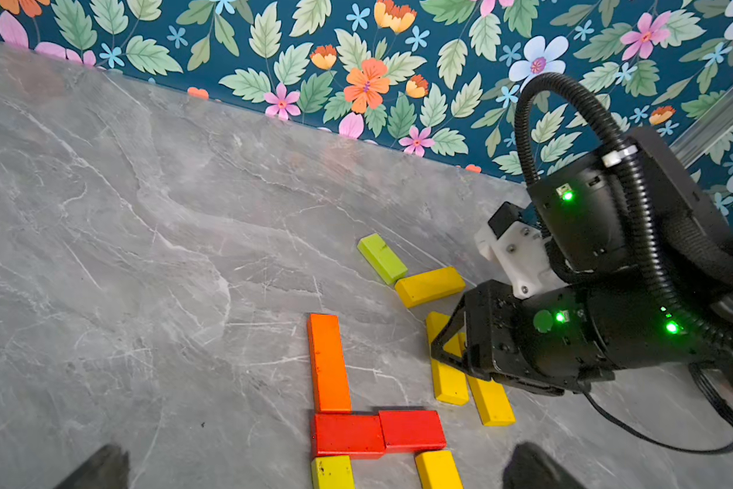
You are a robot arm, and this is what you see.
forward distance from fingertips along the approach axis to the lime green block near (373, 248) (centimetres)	35.6
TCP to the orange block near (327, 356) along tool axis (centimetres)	21.5
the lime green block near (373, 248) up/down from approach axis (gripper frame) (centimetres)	down: 13.5
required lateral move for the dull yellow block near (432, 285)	right
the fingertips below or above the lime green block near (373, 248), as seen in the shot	below
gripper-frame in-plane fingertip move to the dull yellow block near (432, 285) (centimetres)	right: 12.6; down: 16.7
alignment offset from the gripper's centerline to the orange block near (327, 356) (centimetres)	right: 0.1; down: 16.5
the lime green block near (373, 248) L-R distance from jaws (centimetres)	right: 5.8
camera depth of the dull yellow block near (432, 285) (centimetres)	46.4
